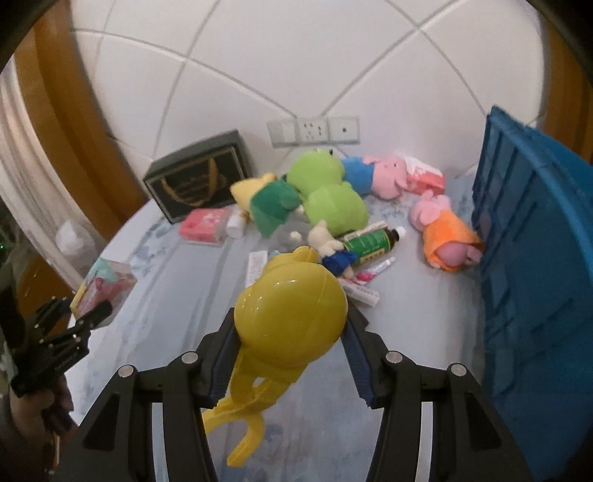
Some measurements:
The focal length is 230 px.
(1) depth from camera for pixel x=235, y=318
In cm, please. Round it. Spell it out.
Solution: Ten centimetres.
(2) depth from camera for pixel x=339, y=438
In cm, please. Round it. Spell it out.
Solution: Twenty-one centimetres.
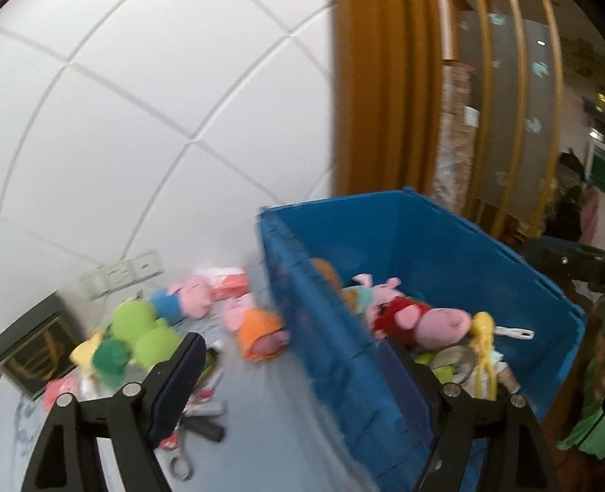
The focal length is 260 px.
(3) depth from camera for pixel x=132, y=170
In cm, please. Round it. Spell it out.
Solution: Fifty-three centimetres.
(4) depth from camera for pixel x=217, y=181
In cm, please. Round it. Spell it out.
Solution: Sixty-eight centimetres.
